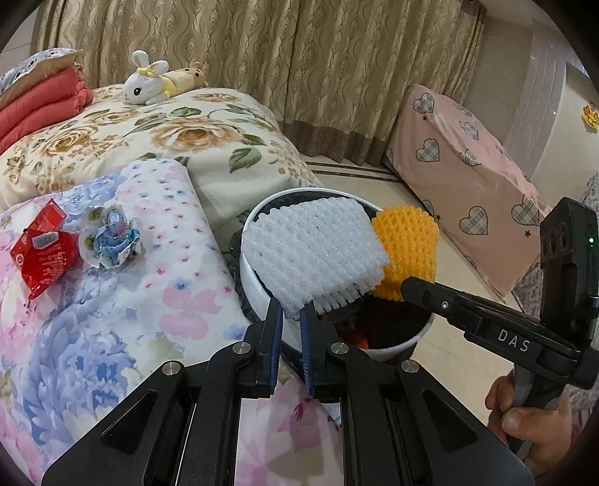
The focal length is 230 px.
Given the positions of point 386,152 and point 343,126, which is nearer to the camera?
point 343,126

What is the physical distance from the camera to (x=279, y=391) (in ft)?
0.457

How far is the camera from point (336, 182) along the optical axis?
57.33 inches

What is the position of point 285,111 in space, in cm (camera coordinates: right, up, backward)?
(-1.6, 88.4, -133.3)

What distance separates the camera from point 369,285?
0.131m

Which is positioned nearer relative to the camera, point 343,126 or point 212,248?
point 212,248

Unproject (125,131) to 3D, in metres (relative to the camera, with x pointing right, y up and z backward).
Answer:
(-0.368, 0.260, -0.379)

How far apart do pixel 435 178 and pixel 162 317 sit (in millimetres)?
1659

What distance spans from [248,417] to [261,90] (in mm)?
1546

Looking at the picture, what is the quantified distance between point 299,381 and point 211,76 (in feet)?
4.882

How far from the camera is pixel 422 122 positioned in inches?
50.66

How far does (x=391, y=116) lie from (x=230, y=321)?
1869mm

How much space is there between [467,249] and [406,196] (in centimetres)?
61.5

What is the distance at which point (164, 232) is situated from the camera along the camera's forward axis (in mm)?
224

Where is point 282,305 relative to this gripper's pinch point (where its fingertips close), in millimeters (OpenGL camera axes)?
(-3, 5, 18)

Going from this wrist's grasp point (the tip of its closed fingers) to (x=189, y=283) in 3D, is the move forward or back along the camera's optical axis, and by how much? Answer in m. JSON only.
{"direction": "forward", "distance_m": 0.057}

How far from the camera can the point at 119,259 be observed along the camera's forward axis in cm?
16.3

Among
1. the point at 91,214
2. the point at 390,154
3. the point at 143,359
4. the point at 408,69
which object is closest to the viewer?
the point at 143,359

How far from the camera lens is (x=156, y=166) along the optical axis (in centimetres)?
31.4

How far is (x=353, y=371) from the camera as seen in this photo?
64mm

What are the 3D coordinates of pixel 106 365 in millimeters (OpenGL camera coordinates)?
(-140, -92, -119)

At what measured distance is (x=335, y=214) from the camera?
0.425 ft

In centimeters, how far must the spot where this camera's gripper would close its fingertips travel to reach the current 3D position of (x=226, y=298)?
7.5

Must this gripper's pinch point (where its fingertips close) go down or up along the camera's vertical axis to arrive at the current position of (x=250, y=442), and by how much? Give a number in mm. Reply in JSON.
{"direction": "down", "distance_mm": 94}

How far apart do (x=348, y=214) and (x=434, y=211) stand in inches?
62.13

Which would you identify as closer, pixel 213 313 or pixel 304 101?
pixel 213 313

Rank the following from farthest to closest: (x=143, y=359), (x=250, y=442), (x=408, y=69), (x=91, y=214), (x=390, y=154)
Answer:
(x=390, y=154) → (x=408, y=69) → (x=91, y=214) → (x=143, y=359) → (x=250, y=442)
